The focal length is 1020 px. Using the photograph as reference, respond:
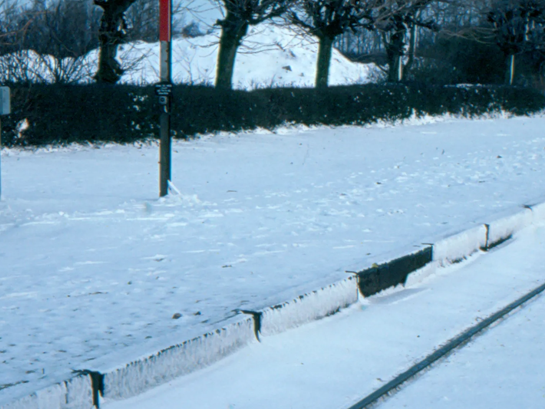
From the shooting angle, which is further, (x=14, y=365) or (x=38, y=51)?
(x=38, y=51)

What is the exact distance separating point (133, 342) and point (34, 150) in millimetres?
13911

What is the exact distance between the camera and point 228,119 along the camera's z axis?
22.6 metres

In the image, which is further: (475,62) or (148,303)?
(475,62)

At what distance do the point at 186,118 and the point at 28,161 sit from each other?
17.5 ft

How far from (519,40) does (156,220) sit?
36021 mm

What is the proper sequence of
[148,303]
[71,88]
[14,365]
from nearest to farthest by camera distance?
[14,365]
[148,303]
[71,88]

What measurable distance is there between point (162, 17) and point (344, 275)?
491cm

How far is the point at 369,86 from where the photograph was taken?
2915 cm

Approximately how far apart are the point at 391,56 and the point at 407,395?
32.7 metres

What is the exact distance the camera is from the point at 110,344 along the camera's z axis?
5.09 meters

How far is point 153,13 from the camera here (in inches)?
1569

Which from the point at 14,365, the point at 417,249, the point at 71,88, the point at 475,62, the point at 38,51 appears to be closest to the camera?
the point at 14,365

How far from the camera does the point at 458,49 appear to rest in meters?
47.7

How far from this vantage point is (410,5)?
32.6 m

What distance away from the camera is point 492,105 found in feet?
119

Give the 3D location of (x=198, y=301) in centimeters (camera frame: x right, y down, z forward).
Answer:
(-44, 57, 609)

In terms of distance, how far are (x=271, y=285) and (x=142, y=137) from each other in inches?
556

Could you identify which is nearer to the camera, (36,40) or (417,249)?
(417,249)

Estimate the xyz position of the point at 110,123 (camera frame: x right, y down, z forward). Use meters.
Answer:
(-3.11, -1.56, 19.55)

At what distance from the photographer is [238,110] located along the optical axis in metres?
22.8

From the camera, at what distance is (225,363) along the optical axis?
5231 millimetres

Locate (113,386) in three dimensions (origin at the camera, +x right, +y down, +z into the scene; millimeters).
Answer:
(-708, 807, 4581)
